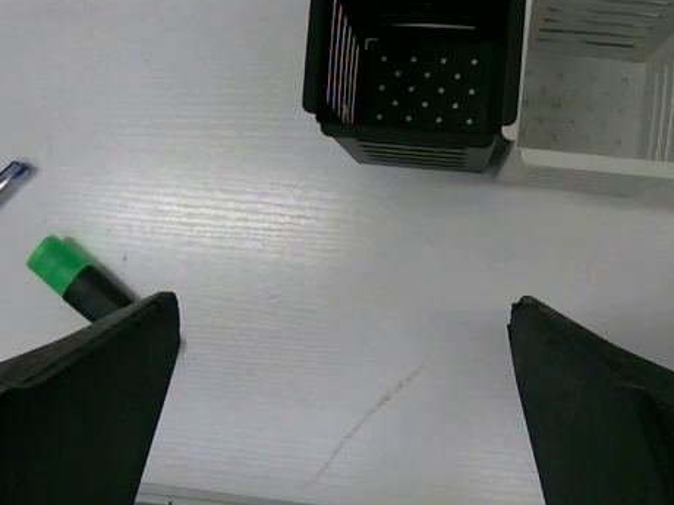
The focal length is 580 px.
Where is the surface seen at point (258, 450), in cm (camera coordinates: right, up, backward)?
(-4.6, -11.7, -34.7)

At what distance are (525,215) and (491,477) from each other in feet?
0.484

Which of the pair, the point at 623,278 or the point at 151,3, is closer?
the point at 623,278

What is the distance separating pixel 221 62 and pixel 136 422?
27.4cm

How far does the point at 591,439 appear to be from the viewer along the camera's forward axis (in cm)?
9.4

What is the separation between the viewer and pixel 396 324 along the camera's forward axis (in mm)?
330

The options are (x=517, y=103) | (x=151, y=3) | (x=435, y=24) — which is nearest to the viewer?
(x=517, y=103)

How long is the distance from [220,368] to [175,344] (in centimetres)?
20.9

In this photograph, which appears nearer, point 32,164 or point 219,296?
point 219,296

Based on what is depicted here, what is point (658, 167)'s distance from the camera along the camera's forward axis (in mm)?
204

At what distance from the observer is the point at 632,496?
0.079 meters

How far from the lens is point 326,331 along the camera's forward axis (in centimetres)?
33.8

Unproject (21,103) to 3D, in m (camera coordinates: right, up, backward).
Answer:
(-0.206, 0.098, -0.379)

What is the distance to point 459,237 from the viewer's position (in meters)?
0.323

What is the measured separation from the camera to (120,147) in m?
0.364

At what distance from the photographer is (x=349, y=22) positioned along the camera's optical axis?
279mm

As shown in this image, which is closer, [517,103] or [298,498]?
[517,103]

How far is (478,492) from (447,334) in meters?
0.090

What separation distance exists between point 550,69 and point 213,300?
237mm

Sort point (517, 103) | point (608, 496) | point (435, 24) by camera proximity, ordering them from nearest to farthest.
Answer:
point (608, 496), point (517, 103), point (435, 24)

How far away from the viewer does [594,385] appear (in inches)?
3.65

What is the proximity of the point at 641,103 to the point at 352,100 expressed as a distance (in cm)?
15.7

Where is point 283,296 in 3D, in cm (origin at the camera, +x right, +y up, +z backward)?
(-3.1, -2.6, -34.3)
